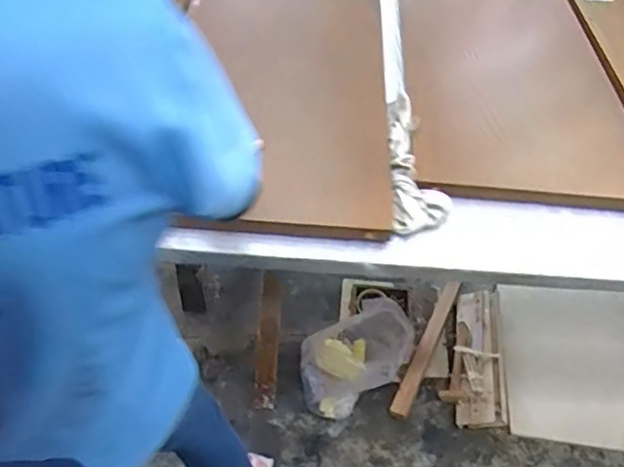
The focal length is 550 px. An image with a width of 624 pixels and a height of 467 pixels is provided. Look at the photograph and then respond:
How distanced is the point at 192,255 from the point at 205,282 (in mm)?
971

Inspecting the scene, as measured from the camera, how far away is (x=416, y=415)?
1.459 m

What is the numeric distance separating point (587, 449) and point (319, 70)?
1.170 metres

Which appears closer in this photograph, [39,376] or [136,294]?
[39,376]

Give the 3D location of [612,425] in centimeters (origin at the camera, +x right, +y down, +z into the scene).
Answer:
(77.8, 49.7, 143.0)

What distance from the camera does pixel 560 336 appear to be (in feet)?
5.081

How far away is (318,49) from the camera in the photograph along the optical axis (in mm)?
1404

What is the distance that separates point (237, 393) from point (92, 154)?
1307 millimetres

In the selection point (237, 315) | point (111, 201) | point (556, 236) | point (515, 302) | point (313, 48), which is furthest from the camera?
point (237, 315)

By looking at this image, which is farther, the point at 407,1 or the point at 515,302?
the point at 407,1

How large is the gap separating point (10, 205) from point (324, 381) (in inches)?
46.98

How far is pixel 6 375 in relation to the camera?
1.068 ft

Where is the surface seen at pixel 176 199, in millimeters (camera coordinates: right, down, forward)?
(-80, -20, 328)

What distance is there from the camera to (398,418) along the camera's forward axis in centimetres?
145.2

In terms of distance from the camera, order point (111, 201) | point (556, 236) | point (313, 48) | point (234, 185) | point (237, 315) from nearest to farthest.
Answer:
point (111, 201), point (234, 185), point (556, 236), point (313, 48), point (237, 315)

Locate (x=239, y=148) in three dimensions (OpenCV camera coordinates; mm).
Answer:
(-50, -58, 379)

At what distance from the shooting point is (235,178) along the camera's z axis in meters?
0.387

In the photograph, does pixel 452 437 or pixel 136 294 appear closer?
pixel 136 294

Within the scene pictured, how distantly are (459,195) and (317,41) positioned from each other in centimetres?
71.2

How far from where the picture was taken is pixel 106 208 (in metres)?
0.291

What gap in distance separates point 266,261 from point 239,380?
2.540 feet

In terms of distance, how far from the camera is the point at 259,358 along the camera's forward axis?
1.517 meters

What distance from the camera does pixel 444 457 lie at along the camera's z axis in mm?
1383
